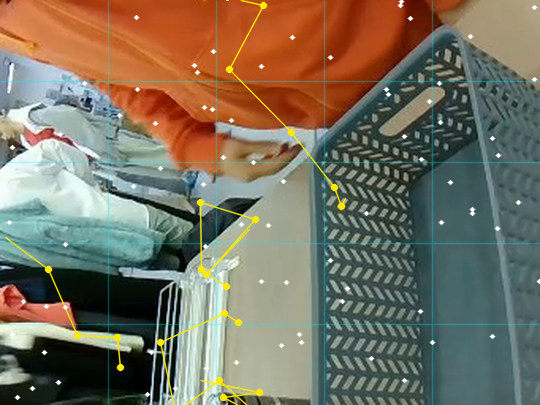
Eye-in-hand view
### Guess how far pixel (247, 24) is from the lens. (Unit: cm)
58.7 cm

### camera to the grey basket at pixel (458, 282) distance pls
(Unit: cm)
51.2 cm

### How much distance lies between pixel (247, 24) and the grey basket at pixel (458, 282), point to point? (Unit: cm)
33.6 cm

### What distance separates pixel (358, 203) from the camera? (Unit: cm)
56.0 cm

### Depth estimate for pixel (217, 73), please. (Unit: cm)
62.0 cm

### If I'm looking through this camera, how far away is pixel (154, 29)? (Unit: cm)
58.1 cm

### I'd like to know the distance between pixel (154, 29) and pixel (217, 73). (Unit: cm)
8.6 cm

